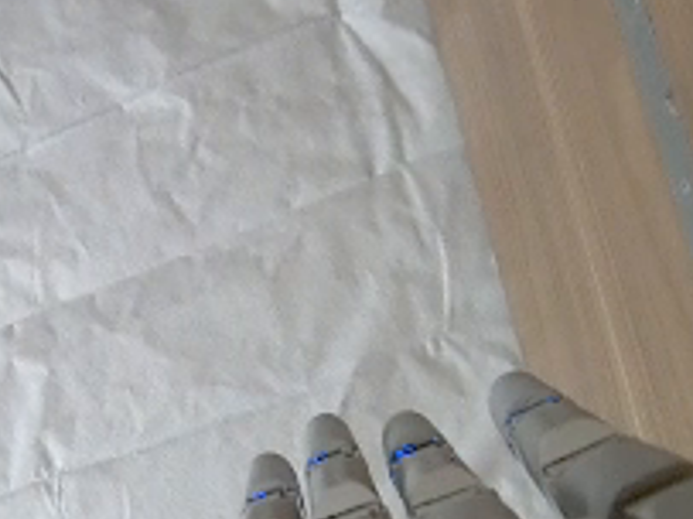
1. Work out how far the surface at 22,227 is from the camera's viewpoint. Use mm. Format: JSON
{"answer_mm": 555}
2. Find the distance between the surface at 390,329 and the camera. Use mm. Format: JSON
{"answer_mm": 541}
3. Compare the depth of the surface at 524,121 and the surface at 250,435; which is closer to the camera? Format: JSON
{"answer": "surface at 524,121"}
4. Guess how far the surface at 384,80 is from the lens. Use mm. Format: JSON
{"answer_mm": 580}
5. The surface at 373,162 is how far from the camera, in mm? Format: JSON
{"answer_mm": 568}
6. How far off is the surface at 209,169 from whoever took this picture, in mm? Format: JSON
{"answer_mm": 565}
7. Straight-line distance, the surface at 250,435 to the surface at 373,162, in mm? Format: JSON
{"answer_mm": 196}
